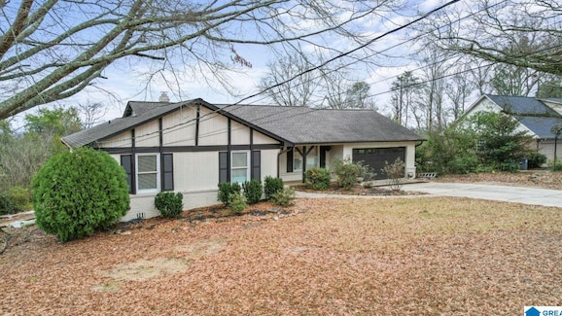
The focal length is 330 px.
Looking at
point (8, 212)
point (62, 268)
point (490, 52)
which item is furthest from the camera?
point (8, 212)

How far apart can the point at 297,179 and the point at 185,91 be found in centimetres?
1178

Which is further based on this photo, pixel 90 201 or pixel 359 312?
pixel 90 201

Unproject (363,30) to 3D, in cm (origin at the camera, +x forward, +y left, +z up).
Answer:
(645, -157, 245)

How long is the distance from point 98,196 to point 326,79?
6252mm

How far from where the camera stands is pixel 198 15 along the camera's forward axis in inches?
247

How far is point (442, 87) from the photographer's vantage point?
31.6 metres

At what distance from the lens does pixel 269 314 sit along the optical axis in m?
3.96

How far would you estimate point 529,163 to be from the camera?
24527 mm

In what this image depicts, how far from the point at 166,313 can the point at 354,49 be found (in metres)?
5.49

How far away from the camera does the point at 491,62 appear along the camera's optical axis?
10.6 m

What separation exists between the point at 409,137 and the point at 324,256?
53.0ft

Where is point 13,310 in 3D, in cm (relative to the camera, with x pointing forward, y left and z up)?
(424, 345, -197)

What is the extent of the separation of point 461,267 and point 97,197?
799cm

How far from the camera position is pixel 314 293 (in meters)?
4.48

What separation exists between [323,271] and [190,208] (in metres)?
7.42

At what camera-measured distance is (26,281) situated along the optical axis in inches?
209

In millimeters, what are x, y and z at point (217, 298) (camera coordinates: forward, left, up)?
(4440, 846, -1867)

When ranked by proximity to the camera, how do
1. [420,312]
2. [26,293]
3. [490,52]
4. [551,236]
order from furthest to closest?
[490,52], [551,236], [26,293], [420,312]

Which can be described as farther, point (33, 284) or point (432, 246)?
point (432, 246)

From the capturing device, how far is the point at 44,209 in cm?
767

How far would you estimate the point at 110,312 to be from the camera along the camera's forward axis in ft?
13.6

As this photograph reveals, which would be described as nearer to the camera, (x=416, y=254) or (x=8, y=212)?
(x=416, y=254)
